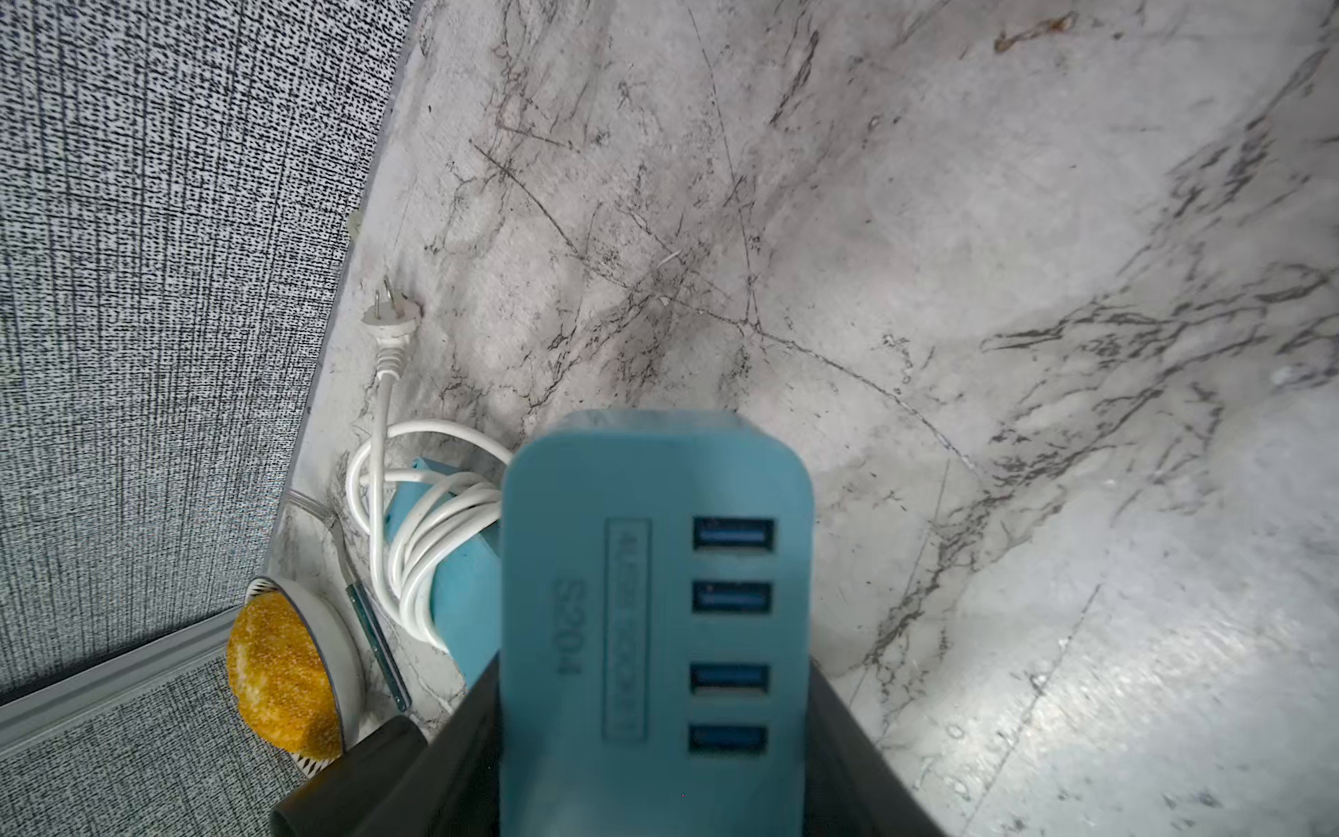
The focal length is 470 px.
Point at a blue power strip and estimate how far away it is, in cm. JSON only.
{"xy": [657, 510], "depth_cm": 7.4}
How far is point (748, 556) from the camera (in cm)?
7.5
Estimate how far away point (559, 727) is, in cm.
7.5
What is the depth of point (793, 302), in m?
0.19
